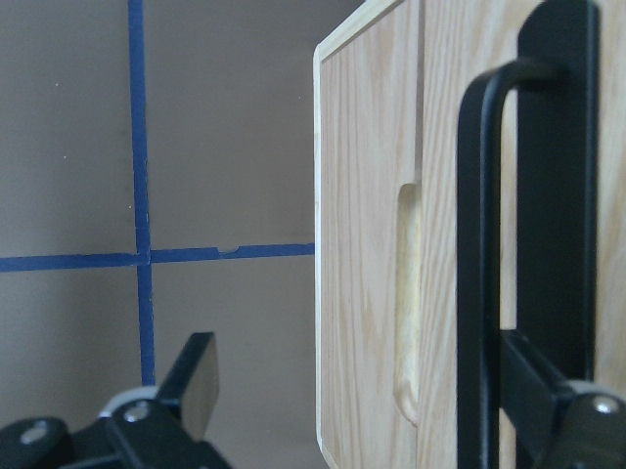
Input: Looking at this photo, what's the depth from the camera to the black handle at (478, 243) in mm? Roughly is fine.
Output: Roughly 137 millimetres from the viewpoint.
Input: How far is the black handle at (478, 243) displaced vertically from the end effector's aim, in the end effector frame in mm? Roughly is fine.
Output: Looks like 39 millimetres up.
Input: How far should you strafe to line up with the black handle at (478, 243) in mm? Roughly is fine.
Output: 36 millimetres right.
